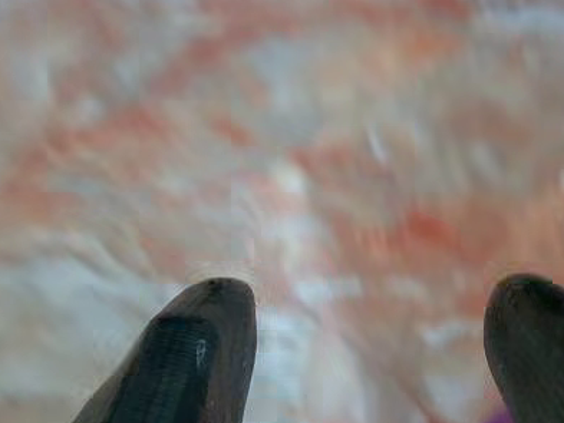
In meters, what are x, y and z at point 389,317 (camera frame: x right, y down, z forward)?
(0.053, 0.052, 0.279)

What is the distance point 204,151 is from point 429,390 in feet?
0.58

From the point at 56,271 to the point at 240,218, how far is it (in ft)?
0.30

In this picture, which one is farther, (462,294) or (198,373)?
(462,294)

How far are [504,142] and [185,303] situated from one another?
1.154 feet

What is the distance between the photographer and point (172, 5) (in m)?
0.42

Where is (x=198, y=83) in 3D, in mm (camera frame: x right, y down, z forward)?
(-50, -78, 368)

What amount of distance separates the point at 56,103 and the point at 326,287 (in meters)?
0.18

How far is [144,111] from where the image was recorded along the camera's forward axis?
13.54 inches

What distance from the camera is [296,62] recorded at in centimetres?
40.1

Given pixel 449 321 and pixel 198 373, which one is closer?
pixel 198 373

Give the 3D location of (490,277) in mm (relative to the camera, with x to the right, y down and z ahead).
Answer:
(114, 36, 307)

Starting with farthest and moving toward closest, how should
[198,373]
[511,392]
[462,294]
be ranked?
1. [462,294]
2. [511,392]
3. [198,373]

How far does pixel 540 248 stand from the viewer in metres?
0.33

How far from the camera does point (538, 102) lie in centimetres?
42.7

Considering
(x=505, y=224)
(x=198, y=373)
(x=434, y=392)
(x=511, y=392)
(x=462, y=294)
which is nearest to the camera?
(x=198, y=373)

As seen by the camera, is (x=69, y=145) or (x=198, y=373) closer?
(x=198, y=373)

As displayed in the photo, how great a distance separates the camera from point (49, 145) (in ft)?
1.03

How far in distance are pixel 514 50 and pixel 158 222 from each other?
33.7 cm

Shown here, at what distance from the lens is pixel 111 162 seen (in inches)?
12.37

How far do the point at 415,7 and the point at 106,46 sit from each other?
25.1 centimetres

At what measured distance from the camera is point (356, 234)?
0.31 meters

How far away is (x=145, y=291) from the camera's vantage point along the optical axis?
0.873 feet
